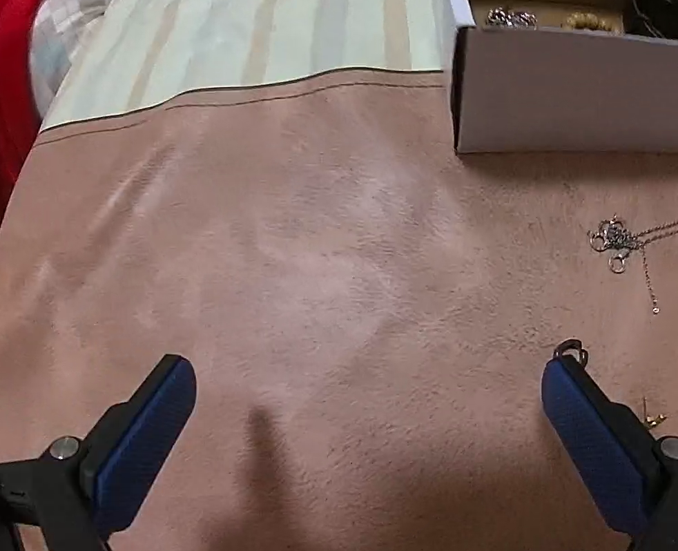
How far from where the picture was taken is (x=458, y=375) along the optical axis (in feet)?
0.471

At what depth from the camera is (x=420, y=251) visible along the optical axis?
161 mm

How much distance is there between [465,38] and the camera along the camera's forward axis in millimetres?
110

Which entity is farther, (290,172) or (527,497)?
(290,172)

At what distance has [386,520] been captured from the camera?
0.131 metres

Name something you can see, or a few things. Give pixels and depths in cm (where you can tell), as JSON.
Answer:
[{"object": "white cardboard box", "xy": [605, 97], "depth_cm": 12.5}, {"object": "black band", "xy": [664, 11]}, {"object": "pink cloth", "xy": [329, 249], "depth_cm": 16.8}]

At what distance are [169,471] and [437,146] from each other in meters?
0.178

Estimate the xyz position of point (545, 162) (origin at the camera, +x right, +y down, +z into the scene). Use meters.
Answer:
(0.089, -0.048, 0.163)

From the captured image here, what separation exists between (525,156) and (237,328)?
5.52 inches

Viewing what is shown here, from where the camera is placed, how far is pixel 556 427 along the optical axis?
0.102 m

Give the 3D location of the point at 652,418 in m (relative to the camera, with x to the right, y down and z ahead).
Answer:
(0.117, 0.058, 0.122)

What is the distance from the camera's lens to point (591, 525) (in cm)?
11.5

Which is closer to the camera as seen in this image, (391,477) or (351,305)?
(391,477)

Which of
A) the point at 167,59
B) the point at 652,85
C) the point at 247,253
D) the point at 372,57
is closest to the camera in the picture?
the point at 652,85

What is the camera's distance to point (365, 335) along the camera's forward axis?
154 mm

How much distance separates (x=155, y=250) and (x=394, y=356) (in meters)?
0.116

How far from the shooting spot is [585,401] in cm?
8.4

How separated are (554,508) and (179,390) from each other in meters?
0.130
